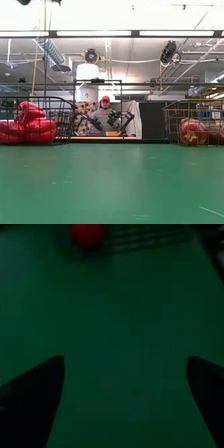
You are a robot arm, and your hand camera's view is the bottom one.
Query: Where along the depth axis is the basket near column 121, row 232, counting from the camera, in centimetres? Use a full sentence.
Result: The basket near column 121, row 232 sits 45.7 cm from the camera.
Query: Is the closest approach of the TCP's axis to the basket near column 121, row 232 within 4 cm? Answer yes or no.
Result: No.
